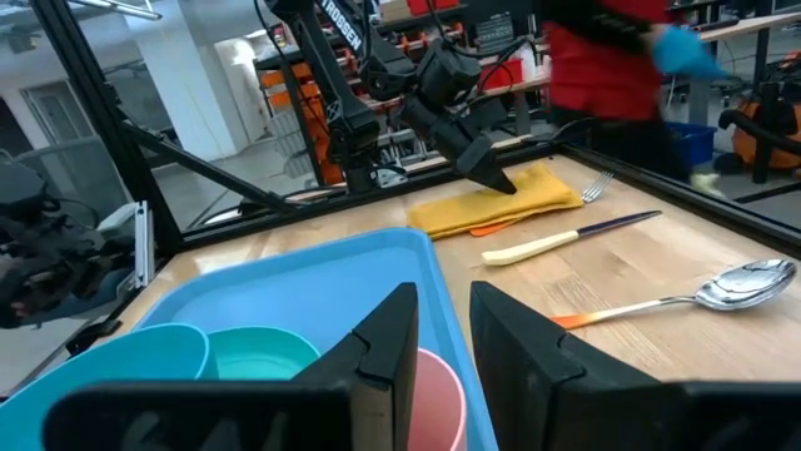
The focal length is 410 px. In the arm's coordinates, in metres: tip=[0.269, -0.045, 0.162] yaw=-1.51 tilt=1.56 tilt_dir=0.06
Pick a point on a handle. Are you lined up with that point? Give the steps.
Handle: at (510, 256)
Going straight down, the gripper lands: below the picture
Error right in the picture ≈ 0.072 m
Error up in the picture ≈ 0.287 m
Picture right, in the arm's axes = (cos(yaw), sin(yaw)) = (cos(-1.51), sin(-1.51)) = (0.061, -0.998)
Picture up, in the arm's axes = (-sin(yaw), cos(yaw)) = (0.998, 0.061)
Move = error right · picture right + error up · picture up = 0.072 · (0.061, -0.998) + 0.287 · (0.998, 0.061) = (0.291, -0.054) m
Target = tip + move = (0.269, -0.045) + (0.291, -0.054) = (0.560, -0.099) m
Distance to move = √(0.291² + (-0.054)²) = 0.296 m
Lined up (within 0.02 m)? 0.296 ≥ 0.02, so no
